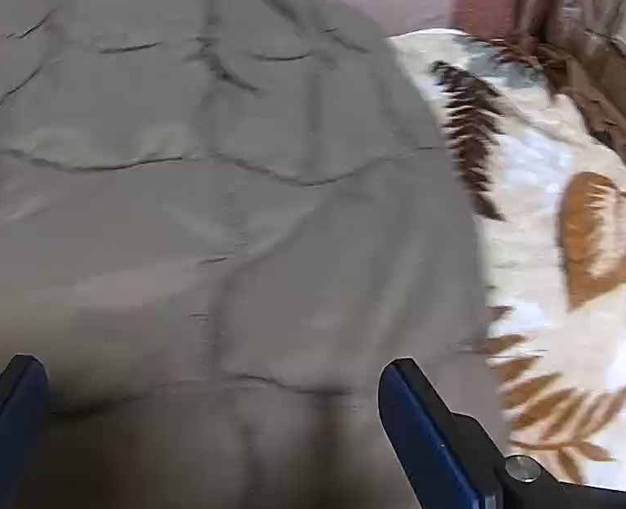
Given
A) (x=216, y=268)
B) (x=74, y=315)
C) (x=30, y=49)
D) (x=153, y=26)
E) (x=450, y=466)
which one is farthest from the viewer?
(x=153, y=26)

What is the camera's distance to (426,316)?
0.571 feet

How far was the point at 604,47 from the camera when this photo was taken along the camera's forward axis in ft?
1.459

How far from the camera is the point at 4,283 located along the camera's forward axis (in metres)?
0.147

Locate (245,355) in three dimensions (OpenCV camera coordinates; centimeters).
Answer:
(-2.1, 3.2, 15.8)

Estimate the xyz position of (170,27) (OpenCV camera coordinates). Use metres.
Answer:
(-0.075, -0.124, 0.249)

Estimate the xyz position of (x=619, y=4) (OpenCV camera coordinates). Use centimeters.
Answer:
(34.1, -24.9, 41.7)

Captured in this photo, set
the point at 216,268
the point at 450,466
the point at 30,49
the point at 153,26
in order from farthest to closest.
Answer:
the point at 153,26 > the point at 30,49 > the point at 216,268 > the point at 450,466

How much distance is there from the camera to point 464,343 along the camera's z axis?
173mm

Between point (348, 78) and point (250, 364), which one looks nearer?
point (250, 364)

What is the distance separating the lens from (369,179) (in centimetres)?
21.1

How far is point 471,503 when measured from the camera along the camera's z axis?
0.241 ft

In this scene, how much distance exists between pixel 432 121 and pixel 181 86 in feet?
0.425

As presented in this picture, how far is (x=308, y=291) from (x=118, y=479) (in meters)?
0.088

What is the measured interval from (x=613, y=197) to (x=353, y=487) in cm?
34.6

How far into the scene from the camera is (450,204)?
21.4cm

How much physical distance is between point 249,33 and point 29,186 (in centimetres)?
15.2

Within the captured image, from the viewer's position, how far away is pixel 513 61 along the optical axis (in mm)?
507

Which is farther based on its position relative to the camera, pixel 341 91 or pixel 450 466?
pixel 341 91

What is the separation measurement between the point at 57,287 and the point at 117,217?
0.035 m

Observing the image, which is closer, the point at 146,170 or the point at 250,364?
the point at 250,364

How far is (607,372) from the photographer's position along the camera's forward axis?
266 millimetres

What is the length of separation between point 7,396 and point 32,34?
0.747ft
